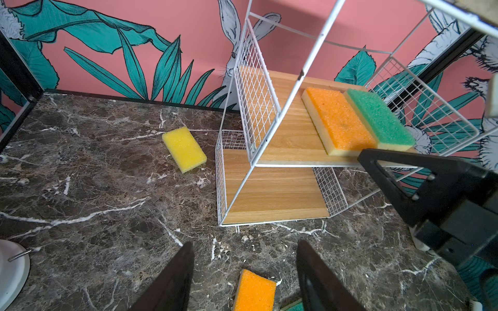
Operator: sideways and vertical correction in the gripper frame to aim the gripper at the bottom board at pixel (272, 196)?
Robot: right by 73 mm and down by 216 mm
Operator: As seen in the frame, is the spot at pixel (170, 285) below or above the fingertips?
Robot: below
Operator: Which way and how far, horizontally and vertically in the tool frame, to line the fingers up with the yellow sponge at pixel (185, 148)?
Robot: left by 153 mm and down by 113 mm
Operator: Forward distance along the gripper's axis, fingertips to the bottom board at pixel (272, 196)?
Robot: 293 mm
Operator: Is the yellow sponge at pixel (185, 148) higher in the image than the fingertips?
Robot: yes
